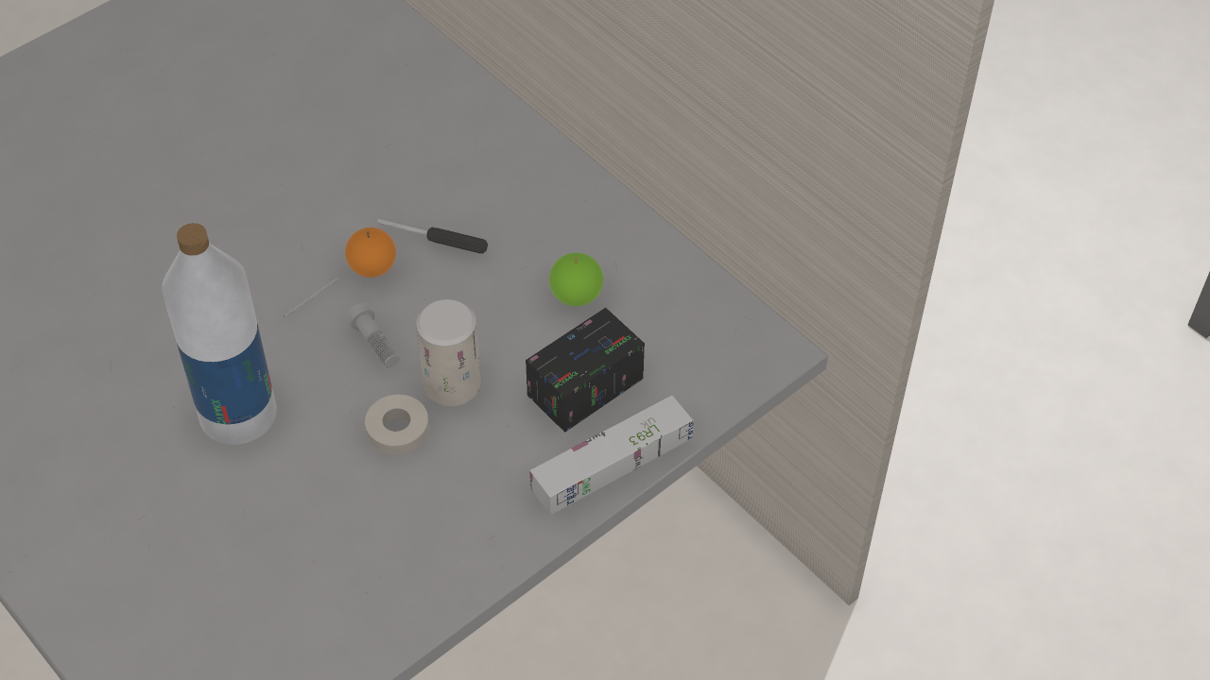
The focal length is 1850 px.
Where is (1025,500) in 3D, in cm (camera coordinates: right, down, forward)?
(66.6, 25.4, 292.8)

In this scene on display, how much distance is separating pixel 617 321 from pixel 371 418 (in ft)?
0.983

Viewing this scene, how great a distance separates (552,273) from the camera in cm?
218.4

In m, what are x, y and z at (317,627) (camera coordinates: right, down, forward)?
(-0.303, 0.303, 1.944)

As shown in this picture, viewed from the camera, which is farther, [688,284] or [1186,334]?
[1186,334]

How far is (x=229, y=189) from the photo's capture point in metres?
2.325

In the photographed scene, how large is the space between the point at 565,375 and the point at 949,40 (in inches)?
21.75

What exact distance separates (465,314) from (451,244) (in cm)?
23.1

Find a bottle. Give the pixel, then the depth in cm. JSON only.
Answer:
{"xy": [218, 340], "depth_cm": 193.8}

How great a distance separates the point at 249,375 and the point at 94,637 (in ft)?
1.046

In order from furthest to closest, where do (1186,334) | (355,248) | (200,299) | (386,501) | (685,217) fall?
(1186,334) → (685,217) → (355,248) → (386,501) → (200,299)

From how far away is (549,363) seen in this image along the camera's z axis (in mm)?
2073

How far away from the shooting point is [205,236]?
73.45 inches

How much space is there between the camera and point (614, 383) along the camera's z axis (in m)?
2.106

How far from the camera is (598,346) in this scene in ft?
6.850

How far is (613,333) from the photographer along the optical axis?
209.9 cm

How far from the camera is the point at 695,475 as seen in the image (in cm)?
295.3

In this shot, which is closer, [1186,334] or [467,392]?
[467,392]
